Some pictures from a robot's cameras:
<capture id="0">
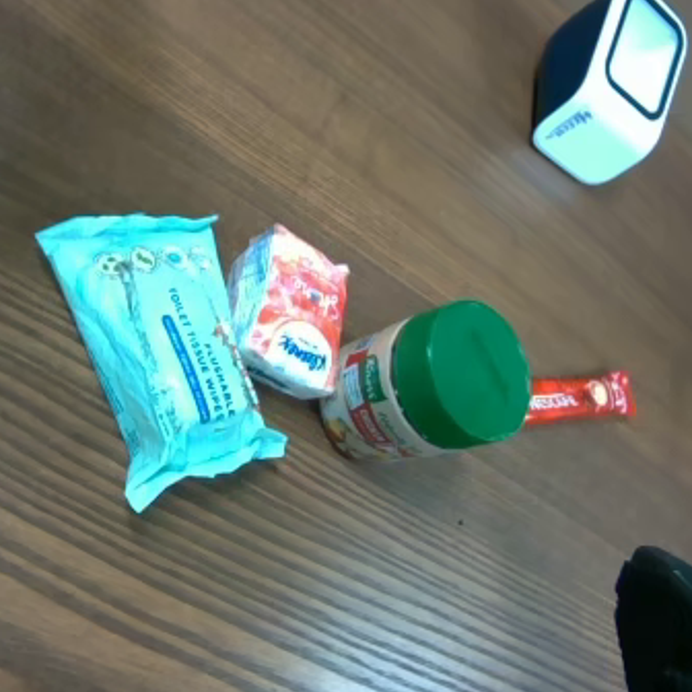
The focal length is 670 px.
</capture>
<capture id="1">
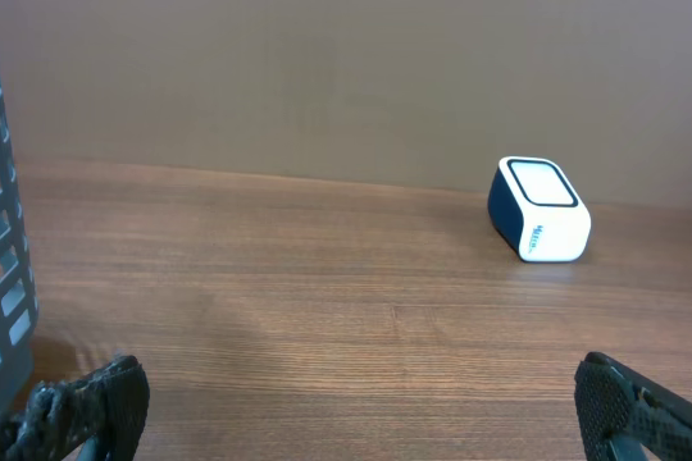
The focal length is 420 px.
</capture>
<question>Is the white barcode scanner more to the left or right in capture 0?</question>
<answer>right</answer>
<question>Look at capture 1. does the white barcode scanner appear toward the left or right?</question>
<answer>right</answer>
